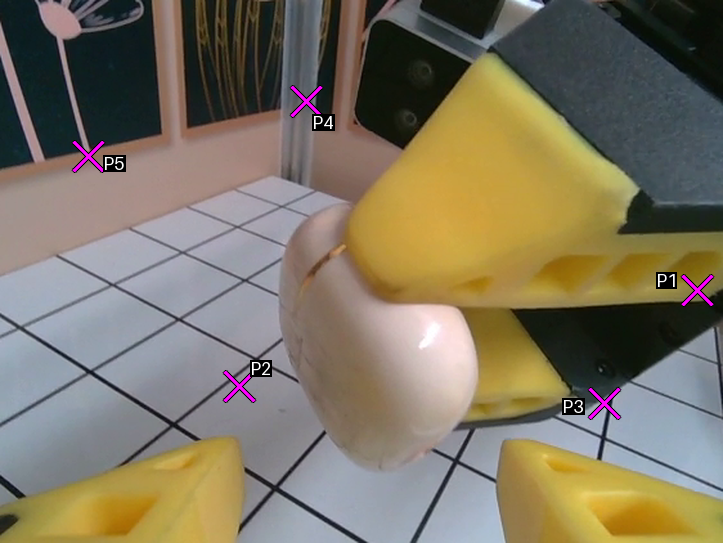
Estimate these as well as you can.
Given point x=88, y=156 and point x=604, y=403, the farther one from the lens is point x=88, y=156.
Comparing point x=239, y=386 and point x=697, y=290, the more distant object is point x=239, y=386.
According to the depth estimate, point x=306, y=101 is 86.3 cm from the camera.
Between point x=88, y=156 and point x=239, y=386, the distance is 34.5 cm.
